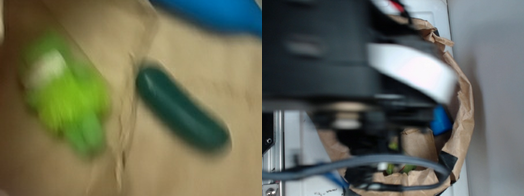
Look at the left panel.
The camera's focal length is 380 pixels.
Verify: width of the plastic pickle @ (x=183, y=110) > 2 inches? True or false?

false

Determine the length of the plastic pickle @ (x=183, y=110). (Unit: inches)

2.8 inches

